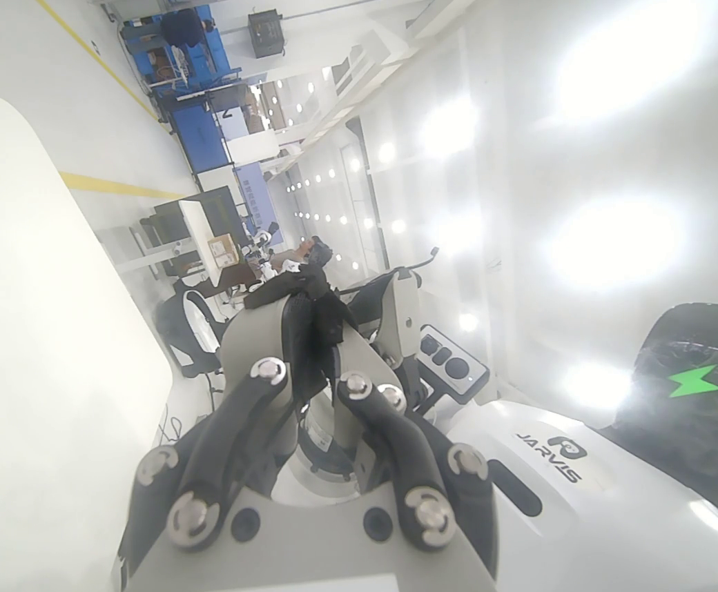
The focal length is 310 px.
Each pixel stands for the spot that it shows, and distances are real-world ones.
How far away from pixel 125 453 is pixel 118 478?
0.134 feet

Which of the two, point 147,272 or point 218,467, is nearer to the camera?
point 218,467

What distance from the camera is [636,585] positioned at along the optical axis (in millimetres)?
291

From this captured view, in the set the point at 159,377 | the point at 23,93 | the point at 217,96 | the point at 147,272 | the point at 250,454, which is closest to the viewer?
the point at 250,454

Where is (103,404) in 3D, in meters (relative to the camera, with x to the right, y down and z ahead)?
(-0.392, 0.167, 0.415)

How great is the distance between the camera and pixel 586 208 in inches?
154.60

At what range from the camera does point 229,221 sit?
3.126m

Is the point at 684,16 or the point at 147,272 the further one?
the point at 684,16

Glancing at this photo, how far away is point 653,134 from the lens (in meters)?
3.339

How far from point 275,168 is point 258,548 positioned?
7149 millimetres

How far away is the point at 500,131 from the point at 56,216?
508.3 centimetres

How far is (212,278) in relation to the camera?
2072 millimetres

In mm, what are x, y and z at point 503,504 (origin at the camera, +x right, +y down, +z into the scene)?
(157, 235, 361)

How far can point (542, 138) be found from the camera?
13.449ft

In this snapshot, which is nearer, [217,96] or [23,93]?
[23,93]

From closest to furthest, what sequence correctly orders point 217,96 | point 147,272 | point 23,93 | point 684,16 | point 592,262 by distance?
point 23,93, point 147,272, point 684,16, point 592,262, point 217,96

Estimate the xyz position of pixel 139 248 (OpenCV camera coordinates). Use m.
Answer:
(-1.907, -0.397, 2.427)

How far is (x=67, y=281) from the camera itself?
1.430ft

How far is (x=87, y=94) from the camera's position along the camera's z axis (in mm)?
2489

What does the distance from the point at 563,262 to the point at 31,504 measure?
16.344ft

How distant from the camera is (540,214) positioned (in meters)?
4.352

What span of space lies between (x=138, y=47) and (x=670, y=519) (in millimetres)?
6622

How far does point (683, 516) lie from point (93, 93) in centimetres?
421.2
